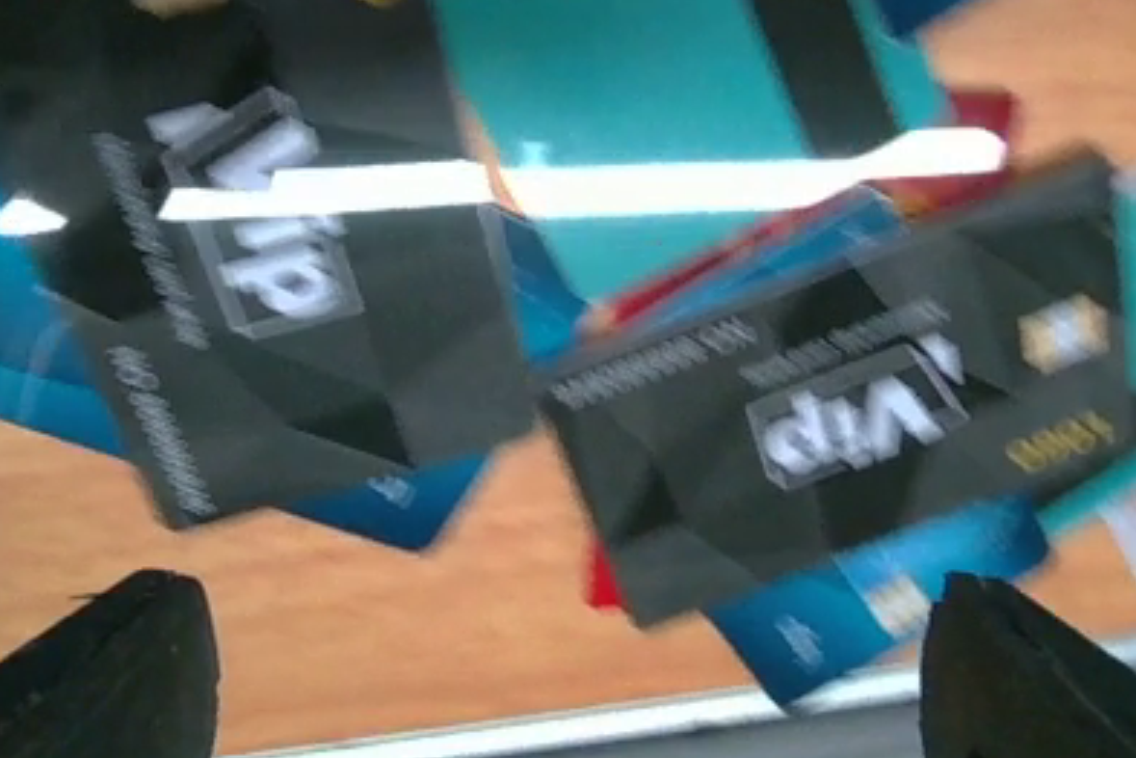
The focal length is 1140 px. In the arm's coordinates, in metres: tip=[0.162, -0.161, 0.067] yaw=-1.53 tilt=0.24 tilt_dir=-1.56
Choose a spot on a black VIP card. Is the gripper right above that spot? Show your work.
Black VIP card: at (859, 394)
Going straight down, the gripper lands at: (465, 301)
Offset right in the image ≈ 0.057 m
Offset up in the image ≈ -0.021 m
Image right, in the arm's axes = (cos(yaw), sin(yaw)) = (cos(-1.53), sin(-1.53)) = (0.041, -0.999)
Image up, in the arm's axes = (-sin(yaw), cos(yaw)) = (0.999, 0.041)
Move = offset right × image right + offset up × image up = 0.057 × (0.041, -0.999) + (-0.021) × (0.999, 0.041) = (-0.019, -0.058) m
Goal = tip + move = (0.162, -0.161) + (-0.019, -0.058) = (0.143, -0.219) m
Distance to move = √((-0.019)² + (-0.058)²) = 0.061 m
Lined up (within 0.02 m)? 0.061 ≥ 0.02, so no
